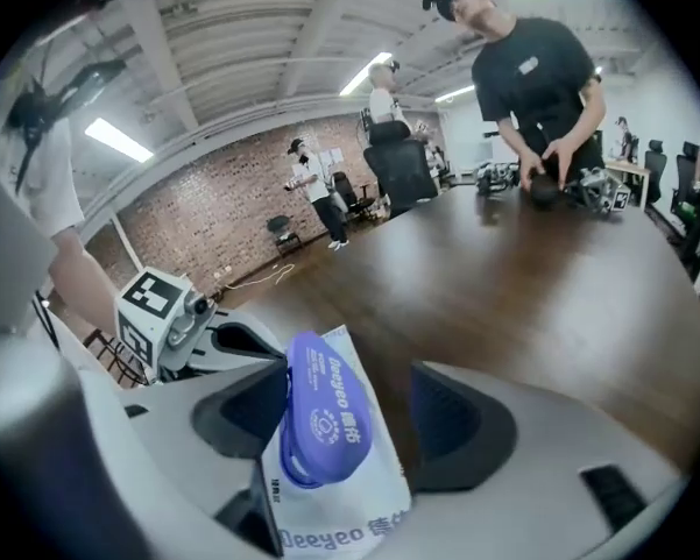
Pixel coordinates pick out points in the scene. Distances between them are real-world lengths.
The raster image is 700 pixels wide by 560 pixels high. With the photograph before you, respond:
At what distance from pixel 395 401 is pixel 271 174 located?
12.528 feet

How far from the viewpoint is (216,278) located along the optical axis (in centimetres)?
290.8

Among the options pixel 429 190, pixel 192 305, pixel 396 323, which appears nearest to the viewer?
pixel 192 305

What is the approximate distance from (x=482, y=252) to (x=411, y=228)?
0.21m

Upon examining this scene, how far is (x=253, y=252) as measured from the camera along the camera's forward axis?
10.421ft

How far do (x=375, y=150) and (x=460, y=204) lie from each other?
828 millimetres

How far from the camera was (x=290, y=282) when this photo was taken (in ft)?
1.40

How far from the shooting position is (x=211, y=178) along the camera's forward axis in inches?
93.43

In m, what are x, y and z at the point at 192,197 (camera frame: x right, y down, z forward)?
(-2.785, -1.468, 2.297)

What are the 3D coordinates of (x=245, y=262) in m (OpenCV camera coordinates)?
(-2.067, -0.342, 3.143)

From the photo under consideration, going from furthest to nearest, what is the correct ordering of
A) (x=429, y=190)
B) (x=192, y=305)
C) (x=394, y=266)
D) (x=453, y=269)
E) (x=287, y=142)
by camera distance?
(x=287, y=142), (x=429, y=190), (x=394, y=266), (x=453, y=269), (x=192, y=305)

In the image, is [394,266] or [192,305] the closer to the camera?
[192,305]

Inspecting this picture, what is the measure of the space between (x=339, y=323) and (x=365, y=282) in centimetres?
10.0

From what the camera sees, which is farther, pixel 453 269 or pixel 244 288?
pixel 244 288

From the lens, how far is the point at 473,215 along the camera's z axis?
40.5 cm

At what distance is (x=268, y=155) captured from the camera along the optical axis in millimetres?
2739

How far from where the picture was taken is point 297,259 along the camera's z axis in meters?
3.18

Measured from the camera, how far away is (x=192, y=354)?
0.432ft

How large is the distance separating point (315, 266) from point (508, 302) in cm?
41.2

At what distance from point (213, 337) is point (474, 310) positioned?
1.022 ft

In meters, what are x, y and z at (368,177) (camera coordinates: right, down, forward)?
(0.469, -2.521, 3.950)

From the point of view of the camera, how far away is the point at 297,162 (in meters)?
3.05

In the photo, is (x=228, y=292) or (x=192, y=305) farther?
(x=228, y=292)
